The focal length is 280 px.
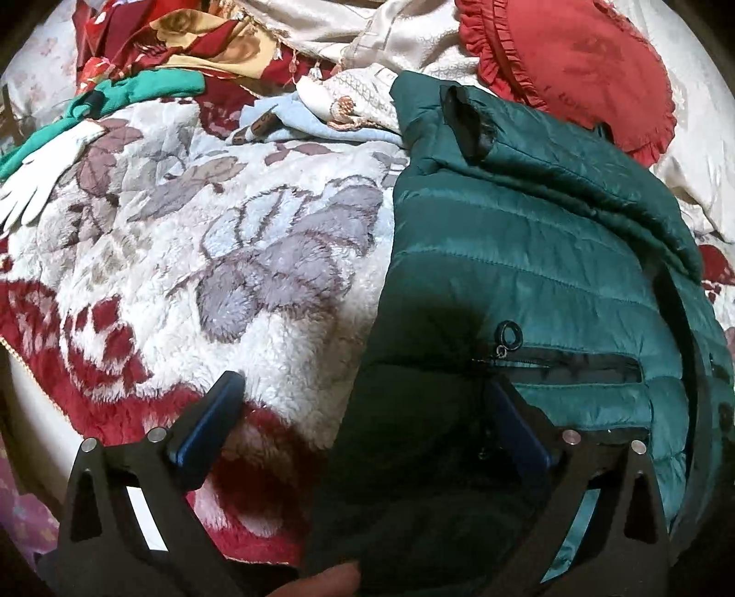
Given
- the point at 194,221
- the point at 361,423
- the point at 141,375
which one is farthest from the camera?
the point at 194,221

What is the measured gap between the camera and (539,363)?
0.338 ft

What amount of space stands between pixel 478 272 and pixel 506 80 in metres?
0.384

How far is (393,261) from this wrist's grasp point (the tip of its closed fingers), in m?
0.055

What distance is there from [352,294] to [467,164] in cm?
13.0

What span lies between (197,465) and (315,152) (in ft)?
0.900

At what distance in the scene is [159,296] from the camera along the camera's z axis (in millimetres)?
142

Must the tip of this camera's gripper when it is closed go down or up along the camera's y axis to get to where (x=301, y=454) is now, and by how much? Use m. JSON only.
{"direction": "down", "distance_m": 0.027}

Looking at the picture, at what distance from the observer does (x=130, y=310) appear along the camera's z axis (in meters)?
0.137

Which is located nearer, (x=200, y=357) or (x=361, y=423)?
(x=361, y=423)

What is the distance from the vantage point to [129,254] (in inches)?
6.46

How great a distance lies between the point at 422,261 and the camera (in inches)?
4.94

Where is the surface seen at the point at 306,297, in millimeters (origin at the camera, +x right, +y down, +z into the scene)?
(-27, -1, 130)

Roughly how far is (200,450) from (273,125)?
12.95 inches

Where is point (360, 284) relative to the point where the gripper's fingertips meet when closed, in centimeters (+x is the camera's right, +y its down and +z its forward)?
(-0.2, -4.3, 1.3)

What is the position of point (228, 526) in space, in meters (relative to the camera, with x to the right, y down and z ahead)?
(-0.061, 0.101, 0.085)

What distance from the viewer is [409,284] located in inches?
4.69

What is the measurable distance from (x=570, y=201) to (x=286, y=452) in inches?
9.59

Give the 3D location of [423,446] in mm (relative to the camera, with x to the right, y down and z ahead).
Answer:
(20, 50, 87)

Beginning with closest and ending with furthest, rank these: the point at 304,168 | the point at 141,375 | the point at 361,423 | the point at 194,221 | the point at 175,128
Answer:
the point at 361,423
the point at 141,375
the point at 194,221
the point at 304,168
the point at 175,128

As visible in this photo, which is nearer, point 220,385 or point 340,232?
point 220,385

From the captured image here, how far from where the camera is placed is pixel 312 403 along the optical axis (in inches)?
4.31

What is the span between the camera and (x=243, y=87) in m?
0.348

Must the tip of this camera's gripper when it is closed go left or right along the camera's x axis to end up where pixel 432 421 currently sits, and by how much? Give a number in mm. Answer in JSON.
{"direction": "right", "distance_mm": 24}

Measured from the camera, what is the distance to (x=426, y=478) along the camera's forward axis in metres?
0.084

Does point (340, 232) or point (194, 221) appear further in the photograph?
point (194, 221)

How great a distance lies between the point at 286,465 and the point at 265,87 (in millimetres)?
527
